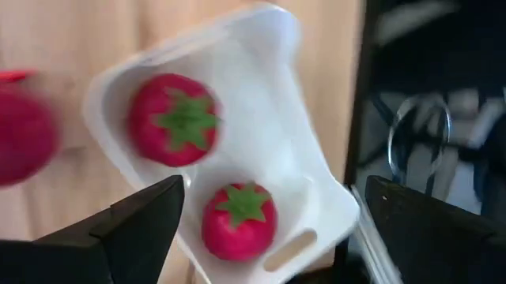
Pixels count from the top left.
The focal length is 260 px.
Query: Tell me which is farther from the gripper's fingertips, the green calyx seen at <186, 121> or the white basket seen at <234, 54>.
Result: the white basket
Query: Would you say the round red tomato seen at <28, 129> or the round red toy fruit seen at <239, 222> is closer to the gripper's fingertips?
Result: the round red toy fruit
